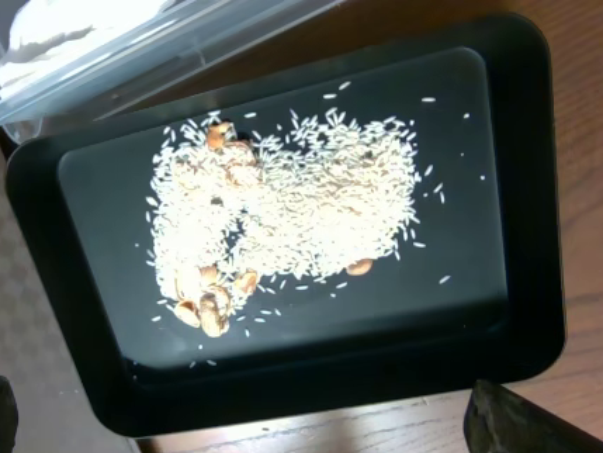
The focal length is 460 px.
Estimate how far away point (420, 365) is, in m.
0.279
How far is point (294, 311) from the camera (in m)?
0.289
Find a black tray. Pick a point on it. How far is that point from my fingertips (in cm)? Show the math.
Where the fingertips would meet: pixel (233, 419), depth ~ 9.5 cm
Black tray: pixel (520, 211), depth ~ 24.5 cm
Forward = object depth - fingertip depth = 24.5 - 9.5 = 15.0 cm
Right of the fingertips ~ 15.5 cm
Down from the fingertips ~ -5.6 cm
Total distance = sqrt(forward**2 + right**2 + down**2) = sqrt(15.0**2 + 15.5**2 + (-5.6)**2) = 22.3 cm
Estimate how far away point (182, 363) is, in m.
0.309
